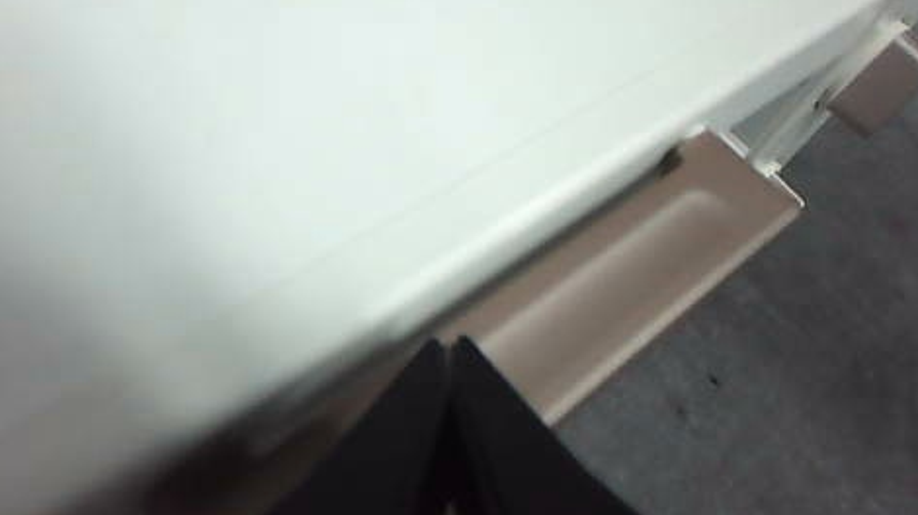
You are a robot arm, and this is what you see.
Q: Given the gripper's current pointing direction, how far ahead of the fingertips is the tan door handle in cm? Reply in plain English.
A: Ignoring sideways offset, the tan door handle is ahead of the fingertips along the tool axis by 4.6 centimetres.
Q: how far sideways is the tan door handle from the tool tip
Answer in cm. Reply in plain English.
A: Measured left/right from the fingertips, the tan door handle sits 3.8 centimetres to the right.
